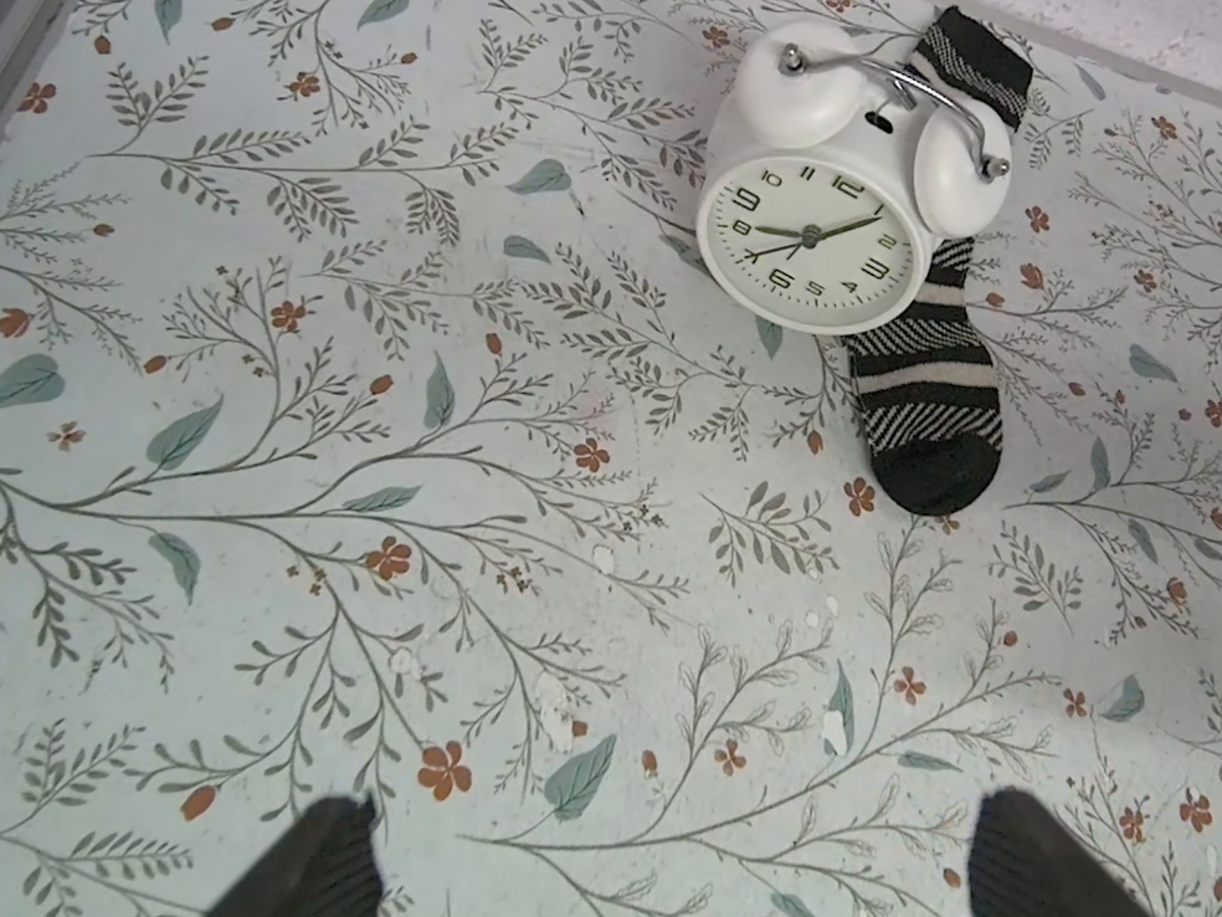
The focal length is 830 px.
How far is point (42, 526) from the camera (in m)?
0.294
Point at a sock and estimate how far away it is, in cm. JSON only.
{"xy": [922, 364], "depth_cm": 41.3}
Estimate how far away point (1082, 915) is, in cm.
7.3
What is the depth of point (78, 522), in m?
0.298
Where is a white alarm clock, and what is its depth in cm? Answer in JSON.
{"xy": [856, 163], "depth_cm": 31.1}
